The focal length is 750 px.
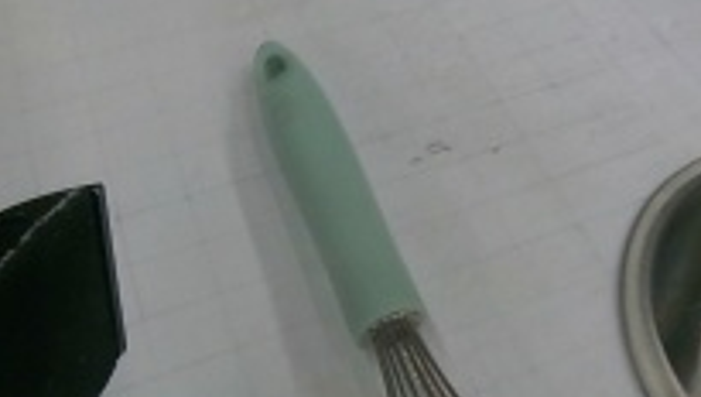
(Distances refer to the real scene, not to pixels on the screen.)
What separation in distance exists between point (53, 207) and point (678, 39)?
282mm

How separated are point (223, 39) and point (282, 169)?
82 millimetres

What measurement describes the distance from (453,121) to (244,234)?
8.7 cm

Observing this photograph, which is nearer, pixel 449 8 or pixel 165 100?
pixel 165 100

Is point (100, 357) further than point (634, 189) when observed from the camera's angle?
No

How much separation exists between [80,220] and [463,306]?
0.536 ft

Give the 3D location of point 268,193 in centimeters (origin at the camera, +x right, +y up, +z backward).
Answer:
(-2.7, 0.2, -25.5)

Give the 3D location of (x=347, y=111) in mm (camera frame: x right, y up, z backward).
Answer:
(-1, 32, -276)

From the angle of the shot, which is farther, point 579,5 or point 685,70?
point 579,5

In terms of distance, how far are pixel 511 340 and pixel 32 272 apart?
0.567ft

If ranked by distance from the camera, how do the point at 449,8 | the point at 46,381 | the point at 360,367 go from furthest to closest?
the point at 449,8, the point at 360,367, the point at 46,381

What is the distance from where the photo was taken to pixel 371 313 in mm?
205

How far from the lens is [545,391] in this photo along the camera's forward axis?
21.4cm

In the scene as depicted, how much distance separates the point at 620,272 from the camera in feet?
0.772

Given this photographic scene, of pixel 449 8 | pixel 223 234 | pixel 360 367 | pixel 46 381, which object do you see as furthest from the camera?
pixel 449 8

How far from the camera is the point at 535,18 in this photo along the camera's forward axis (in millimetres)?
304

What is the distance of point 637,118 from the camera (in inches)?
10.73

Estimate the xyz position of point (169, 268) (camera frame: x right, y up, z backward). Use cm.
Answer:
(-5.7, -2.2, -23.9)

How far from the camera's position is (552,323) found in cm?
22.6

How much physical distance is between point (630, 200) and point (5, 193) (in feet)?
0.698

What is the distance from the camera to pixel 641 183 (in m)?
0.255

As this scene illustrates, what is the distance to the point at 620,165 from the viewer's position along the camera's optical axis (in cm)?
26.0

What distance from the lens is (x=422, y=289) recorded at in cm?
23.3
